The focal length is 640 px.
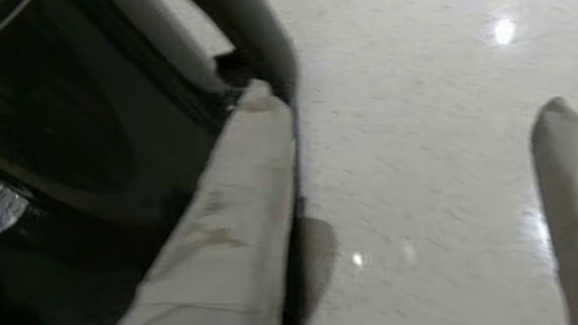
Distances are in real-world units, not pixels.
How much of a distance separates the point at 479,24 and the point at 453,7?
2.6cm

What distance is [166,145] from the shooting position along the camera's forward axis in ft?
1.157

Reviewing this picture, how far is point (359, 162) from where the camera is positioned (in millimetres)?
426

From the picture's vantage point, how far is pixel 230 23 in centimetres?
29.3

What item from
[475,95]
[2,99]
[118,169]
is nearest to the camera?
[2,99]

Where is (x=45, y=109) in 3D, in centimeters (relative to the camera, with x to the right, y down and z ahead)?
(-10.7, -2.4, 29.7)

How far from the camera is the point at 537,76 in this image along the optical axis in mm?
411

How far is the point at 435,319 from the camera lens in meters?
0.360

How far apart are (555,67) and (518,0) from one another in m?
0.066

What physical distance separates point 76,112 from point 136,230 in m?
0.123

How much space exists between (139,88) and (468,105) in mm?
217

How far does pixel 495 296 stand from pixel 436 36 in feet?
0.648

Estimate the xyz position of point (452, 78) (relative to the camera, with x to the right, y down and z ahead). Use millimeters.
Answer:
(114, -58, 433)

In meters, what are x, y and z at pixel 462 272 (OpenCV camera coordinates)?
(0.103, 0.065, 0.367)

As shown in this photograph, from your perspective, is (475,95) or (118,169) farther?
(475,95)

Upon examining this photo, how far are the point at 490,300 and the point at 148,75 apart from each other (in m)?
0.222

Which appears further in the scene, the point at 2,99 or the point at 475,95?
the point at 475,95

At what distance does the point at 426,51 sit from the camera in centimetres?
45.2

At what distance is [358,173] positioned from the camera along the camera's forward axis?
422 millimetres

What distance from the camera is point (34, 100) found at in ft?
0.955

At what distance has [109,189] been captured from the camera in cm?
35.7

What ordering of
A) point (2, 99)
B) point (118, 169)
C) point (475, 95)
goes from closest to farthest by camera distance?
point (2, 99), point (118, 169), point (475, 95)
